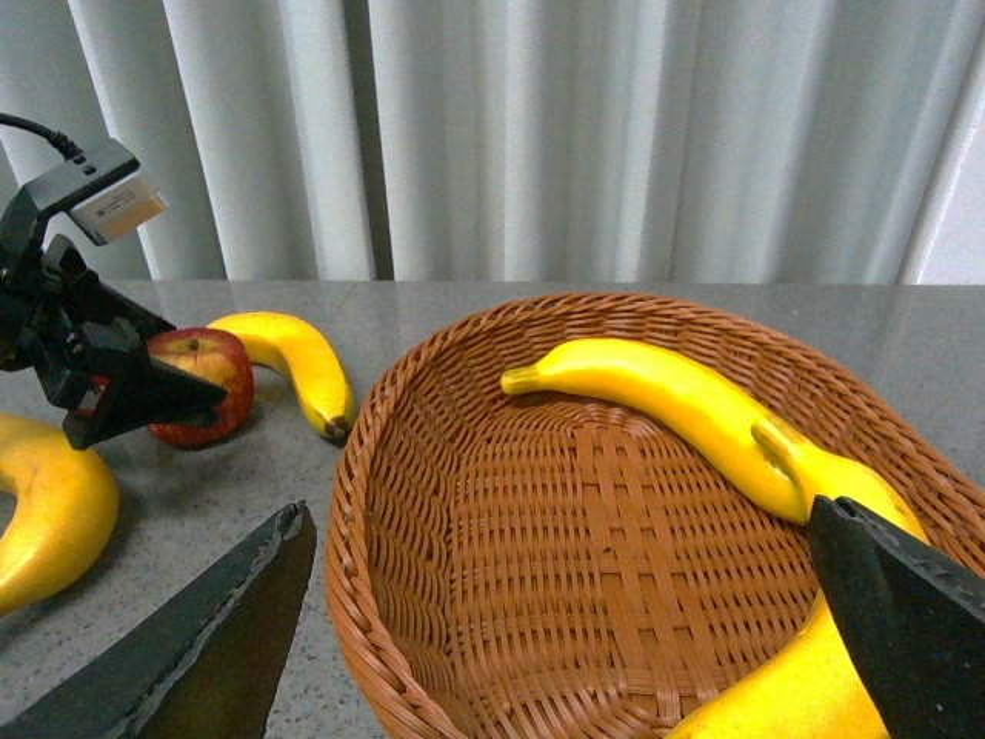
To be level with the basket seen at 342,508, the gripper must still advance 106 millimeters.
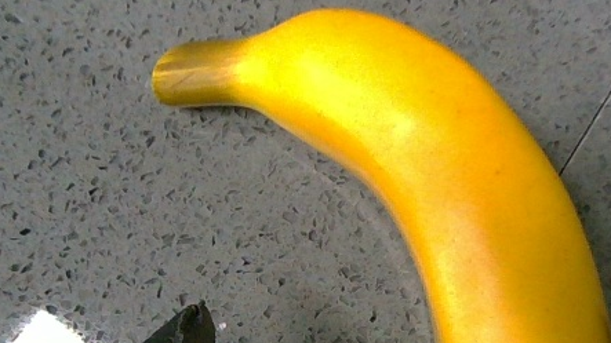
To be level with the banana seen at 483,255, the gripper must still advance 7 millimeters.
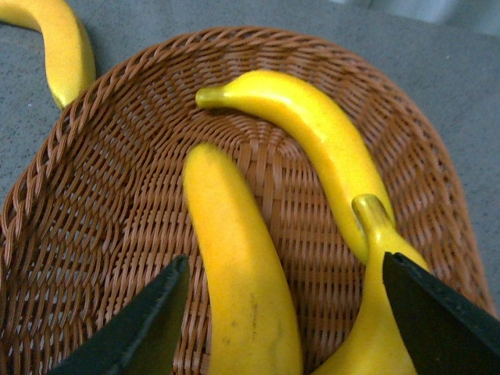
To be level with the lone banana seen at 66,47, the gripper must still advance 213 millimeters.
